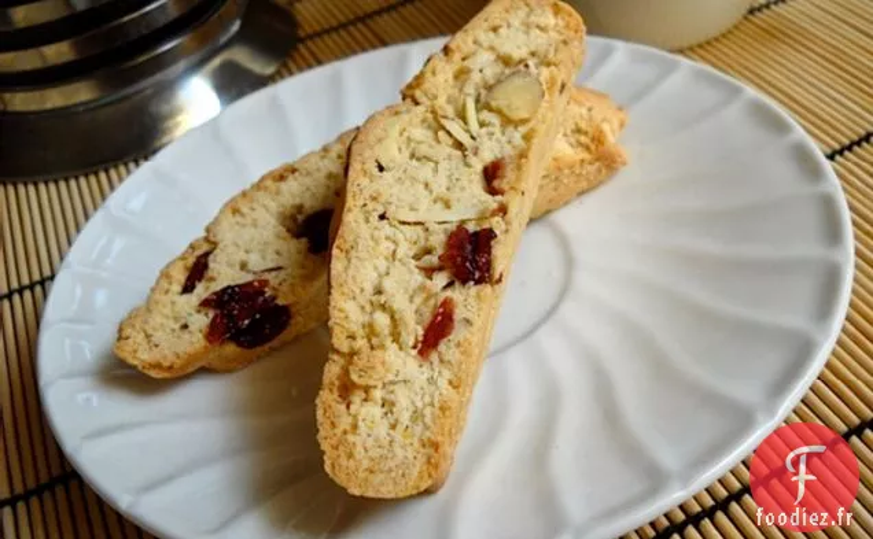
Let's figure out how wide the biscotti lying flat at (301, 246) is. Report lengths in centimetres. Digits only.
3.1
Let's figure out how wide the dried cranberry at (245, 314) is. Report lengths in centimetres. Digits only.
1.2
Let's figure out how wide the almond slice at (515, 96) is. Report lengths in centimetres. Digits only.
0.9
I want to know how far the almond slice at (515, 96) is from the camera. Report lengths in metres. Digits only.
0.259
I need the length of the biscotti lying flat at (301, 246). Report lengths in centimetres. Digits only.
10.8
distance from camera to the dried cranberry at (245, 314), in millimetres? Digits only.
256
